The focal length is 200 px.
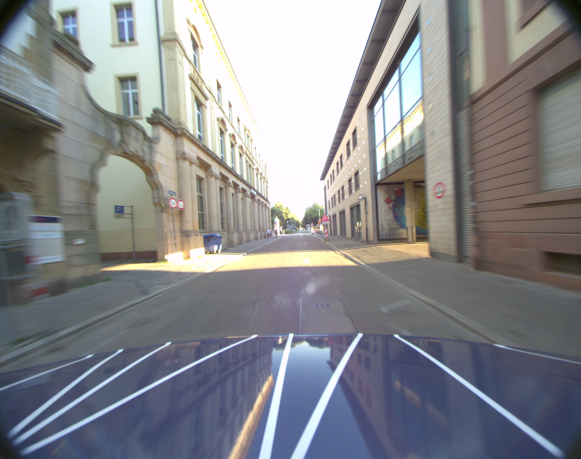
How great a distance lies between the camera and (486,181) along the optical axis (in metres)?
5.25

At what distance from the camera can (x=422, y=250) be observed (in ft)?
35.2

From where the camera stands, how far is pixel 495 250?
5077mm

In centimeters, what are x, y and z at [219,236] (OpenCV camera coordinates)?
(-494, 33, 1390)

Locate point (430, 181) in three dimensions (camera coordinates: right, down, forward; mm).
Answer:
(5126, -1857, 7540)

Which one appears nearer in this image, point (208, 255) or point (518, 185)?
point (518, 185)

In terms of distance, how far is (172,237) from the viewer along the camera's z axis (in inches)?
418

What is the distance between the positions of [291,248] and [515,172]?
545 inches

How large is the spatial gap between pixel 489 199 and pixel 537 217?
1.16 meters

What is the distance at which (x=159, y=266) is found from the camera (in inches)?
395

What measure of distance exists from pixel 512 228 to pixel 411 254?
203 inches

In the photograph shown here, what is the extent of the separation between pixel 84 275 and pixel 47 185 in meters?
2.73

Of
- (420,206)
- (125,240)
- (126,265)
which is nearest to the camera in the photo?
(126,265)

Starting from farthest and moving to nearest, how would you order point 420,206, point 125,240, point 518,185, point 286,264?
point 420,206, point 125,240, point 286,264, point 518,185

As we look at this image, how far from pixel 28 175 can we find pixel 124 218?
7.47m

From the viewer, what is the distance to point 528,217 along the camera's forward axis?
14.2ft

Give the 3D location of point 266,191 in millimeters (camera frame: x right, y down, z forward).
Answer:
(-4866, -7711, 38948)

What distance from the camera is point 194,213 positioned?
40.3 feet

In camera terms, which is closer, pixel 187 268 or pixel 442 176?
pixel 442 176

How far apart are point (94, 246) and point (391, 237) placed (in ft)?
49.7

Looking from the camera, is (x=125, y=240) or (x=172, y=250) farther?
(x=125, y=240)

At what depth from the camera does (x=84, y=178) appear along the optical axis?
6.57 meters

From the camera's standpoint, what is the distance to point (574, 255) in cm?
359
